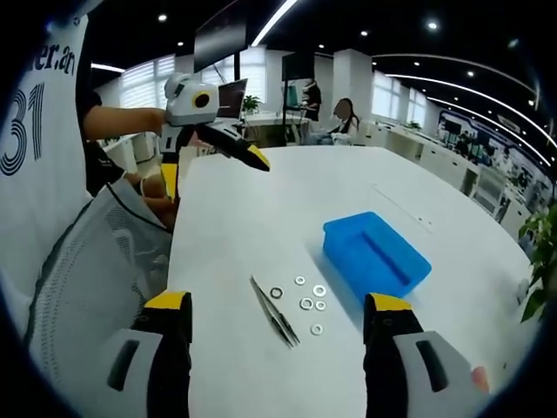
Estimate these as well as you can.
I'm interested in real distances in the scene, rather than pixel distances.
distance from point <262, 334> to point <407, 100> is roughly 6.98 meters
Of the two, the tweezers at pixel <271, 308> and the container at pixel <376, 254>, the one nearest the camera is the tweezers.
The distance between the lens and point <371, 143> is 3.03 meters.
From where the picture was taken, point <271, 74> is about 3.46 meters away.
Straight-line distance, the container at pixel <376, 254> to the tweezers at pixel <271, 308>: 0.21 meters.
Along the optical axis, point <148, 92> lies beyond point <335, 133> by 0.51 meters.
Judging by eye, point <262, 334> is 0.19 meters from the camera.
